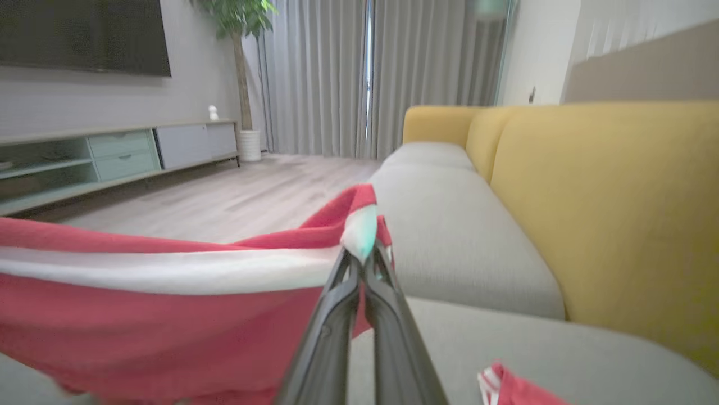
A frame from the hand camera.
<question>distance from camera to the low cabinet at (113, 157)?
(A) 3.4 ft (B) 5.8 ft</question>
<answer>B</answer>
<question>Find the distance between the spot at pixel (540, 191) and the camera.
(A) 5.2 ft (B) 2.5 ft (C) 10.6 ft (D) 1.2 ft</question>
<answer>B</answer>
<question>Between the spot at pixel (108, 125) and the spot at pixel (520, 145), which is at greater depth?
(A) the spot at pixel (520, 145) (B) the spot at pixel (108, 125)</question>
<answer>B</answer>
